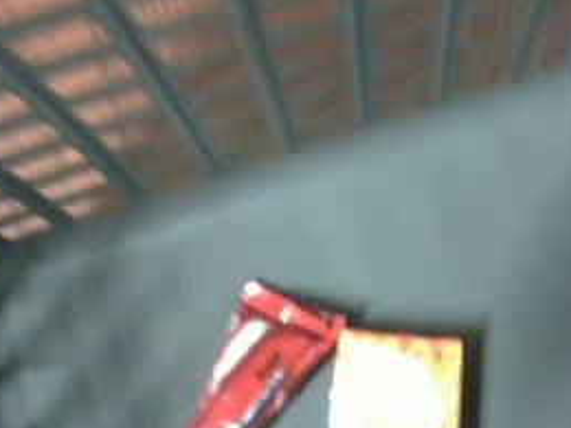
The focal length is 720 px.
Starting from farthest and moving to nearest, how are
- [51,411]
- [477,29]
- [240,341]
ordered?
[51,411] → [240,341] → [477,29]

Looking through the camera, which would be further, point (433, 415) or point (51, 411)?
point (51, 411)

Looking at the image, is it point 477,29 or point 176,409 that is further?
point 176,409

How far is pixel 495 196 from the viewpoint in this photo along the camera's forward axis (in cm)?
33.5

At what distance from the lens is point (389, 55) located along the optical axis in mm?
281

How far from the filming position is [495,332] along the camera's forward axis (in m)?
0.321

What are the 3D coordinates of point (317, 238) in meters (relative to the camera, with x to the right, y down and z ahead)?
(0.016, 0.012, 0.340)

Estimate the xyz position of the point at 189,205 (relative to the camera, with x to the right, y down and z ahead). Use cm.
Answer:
(-4.4, -0.4, 34.7)

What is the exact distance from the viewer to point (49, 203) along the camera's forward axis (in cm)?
31.6

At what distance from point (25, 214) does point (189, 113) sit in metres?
0.094

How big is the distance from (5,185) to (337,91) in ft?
0.445

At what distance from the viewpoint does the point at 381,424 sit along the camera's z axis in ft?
0.961

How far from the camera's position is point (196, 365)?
1.097 ft

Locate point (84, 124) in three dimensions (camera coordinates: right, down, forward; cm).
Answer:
(-7.1, -3.1, 26.6)

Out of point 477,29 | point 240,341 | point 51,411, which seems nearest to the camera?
point 477,29

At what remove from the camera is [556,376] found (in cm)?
31.2

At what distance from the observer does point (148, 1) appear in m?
0.214

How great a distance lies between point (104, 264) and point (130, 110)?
0.108 meters

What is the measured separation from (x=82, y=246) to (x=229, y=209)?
0.072 metres

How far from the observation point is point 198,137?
30.0cm

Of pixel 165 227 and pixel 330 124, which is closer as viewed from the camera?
pixel 330 124

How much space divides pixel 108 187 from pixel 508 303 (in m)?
0.187

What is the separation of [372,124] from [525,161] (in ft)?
0.253
